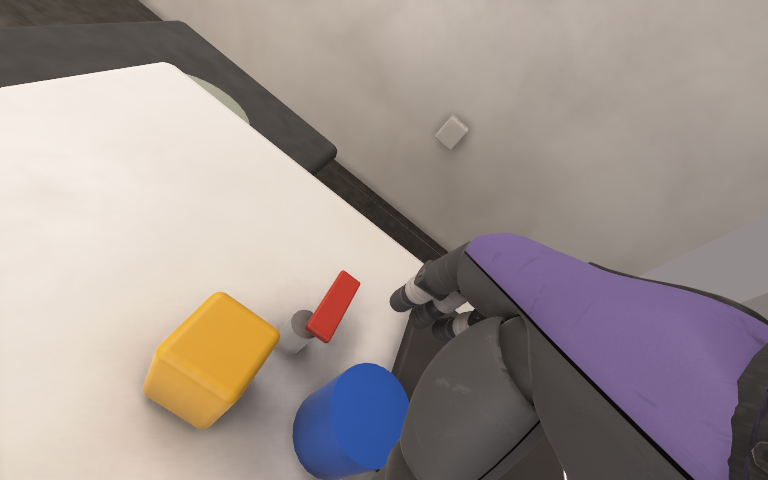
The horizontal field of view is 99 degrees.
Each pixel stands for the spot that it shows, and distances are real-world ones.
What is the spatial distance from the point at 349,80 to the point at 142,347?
1.534m

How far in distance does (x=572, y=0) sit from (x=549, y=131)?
1.454 feet

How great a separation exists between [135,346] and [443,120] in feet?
4.847

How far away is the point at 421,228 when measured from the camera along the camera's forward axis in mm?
1826

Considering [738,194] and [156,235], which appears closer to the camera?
[156,235]

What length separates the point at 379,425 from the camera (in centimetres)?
17.5

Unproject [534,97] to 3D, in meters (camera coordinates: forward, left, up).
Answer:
(1.315, -0.603, 0.571)

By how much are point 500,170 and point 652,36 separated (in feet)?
2.170

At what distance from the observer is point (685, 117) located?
1.206 meters

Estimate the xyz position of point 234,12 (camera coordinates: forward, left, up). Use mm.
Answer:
(1482, 675, 1027)

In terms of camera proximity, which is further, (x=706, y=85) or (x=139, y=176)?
(x=706, y=85)

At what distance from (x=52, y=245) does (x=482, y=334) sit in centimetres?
23.2

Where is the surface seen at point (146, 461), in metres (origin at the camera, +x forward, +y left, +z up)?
(0.154, 0.111, -0.104)

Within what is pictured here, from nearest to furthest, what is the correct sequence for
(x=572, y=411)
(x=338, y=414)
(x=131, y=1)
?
1. (x=572, y=411)
2. (x=338, y=414)
3. (x=131, y=1)

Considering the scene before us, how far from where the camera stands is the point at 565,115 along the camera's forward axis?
131.7 centimetres

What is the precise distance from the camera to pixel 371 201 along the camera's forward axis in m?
1.718

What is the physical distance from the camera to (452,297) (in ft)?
0.599

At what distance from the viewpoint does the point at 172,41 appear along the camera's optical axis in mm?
613

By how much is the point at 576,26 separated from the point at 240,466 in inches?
59.68

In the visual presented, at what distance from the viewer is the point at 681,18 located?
106.8 centimetres

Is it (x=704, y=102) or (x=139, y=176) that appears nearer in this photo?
(x=139, y=176)

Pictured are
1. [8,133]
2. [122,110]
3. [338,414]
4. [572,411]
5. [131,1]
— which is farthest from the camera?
[131,1]

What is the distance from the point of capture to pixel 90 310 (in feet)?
0.573
